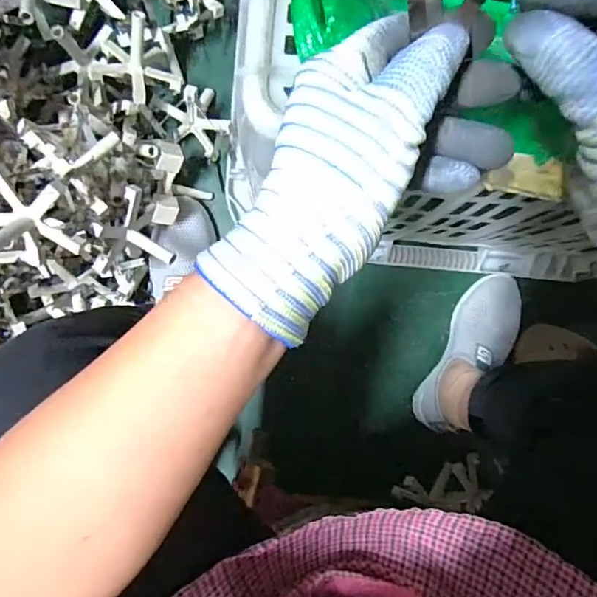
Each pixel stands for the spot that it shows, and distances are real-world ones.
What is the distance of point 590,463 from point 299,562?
11.62 inches

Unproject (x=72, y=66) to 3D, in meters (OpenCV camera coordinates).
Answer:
(-0.293, -0.301, 0.630)

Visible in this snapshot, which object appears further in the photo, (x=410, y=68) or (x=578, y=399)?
(x=578, y=399)

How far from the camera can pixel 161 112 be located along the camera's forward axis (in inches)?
24.97

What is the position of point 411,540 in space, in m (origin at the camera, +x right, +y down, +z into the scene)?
(0.085, 0.181, 0.365)

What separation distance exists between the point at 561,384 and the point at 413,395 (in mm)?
250

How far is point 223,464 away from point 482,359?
1.282 feet

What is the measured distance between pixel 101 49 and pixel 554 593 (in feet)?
2.34

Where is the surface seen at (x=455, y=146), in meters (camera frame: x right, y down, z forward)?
(0.071, -0.069, 0.219)

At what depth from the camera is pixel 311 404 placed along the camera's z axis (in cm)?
74.6

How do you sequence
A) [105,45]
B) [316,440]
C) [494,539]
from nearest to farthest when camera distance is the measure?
[494,539]
[105,45]
[316,440]

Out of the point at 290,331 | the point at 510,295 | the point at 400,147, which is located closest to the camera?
the point at 400,147

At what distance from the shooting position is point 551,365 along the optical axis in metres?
0.49

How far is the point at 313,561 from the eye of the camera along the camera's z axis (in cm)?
37.3

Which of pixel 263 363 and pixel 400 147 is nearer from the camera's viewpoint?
pixel 400 147

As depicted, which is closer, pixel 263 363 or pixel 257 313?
pixel 257 313

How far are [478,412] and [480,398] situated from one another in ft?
0.05

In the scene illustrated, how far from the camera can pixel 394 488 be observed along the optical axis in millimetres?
712

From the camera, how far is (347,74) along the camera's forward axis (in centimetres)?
19.7

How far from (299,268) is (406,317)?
0.53m

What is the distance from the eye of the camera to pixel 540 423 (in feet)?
1.59

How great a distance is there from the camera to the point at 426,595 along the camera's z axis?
1.179 ft

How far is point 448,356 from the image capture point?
2.178 ft
